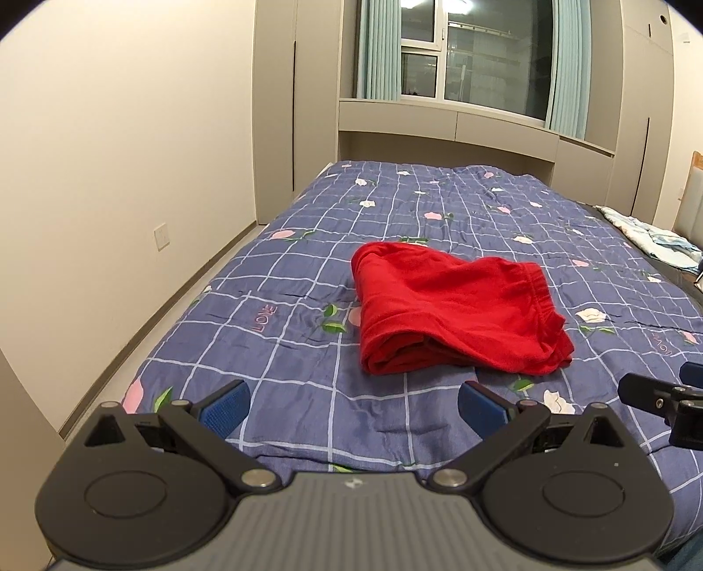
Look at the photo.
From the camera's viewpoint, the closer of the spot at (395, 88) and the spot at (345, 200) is the spot at (345, 200).
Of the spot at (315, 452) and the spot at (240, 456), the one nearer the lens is the spot at (240, 456).
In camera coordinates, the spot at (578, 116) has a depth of 1.71 metres.
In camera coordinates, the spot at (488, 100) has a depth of 2.08 metres.
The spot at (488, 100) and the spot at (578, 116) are 0.75 metres apart.
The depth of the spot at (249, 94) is 1.60 metres.
